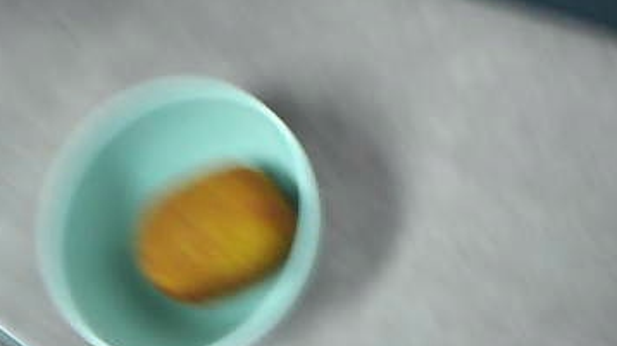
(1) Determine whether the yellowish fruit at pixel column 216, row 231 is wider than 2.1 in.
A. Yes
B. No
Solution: A
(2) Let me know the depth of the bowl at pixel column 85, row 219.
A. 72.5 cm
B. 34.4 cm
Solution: B
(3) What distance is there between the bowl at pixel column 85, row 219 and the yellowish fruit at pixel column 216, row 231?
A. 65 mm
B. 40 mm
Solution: A
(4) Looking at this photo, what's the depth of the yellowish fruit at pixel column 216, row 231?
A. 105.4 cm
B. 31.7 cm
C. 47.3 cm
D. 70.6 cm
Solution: B
